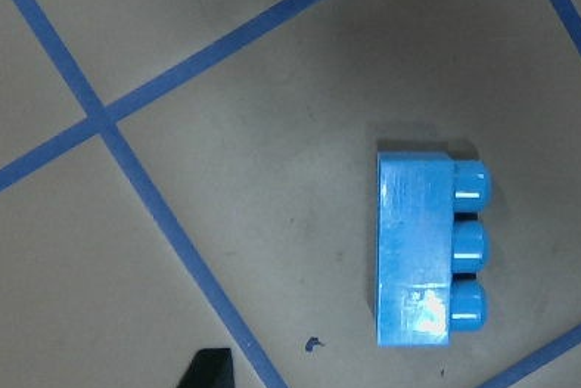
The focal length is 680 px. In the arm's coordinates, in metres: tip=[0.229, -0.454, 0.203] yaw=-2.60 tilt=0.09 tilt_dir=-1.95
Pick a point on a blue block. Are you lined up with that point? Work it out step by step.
Blue block: at (423, 248)
Spot straight below the gripper: (397, 209)
Error right in the image ~ 0.014 m
Error up in the image ~ -0.020 m
Image right, in the arm's axes = (cos(yaw), sin(yaw)) = (cos(-2.60), sin(-2.60)) = (-0.857, -0.516)
Image up, in the arm's axes = (-sin(yaw), cos(yaw)) = (0.516, -0.857)
Move = error right * image right + error up * image up = 0.014 * (-0.857, -0.516) + (-0.020) * (0.516, -0.857) = (-0.022, 0.010) m
New position = tip + move = (0.229, -0.454) + (-0.022, 0.010) = (0.207, -0.444) m
Length of the move = sqrt((-0.022)**2 + 0.010**2) = 0.024 m
Lined up (within 0.02 m)? 0.024 >= 0.02, so no
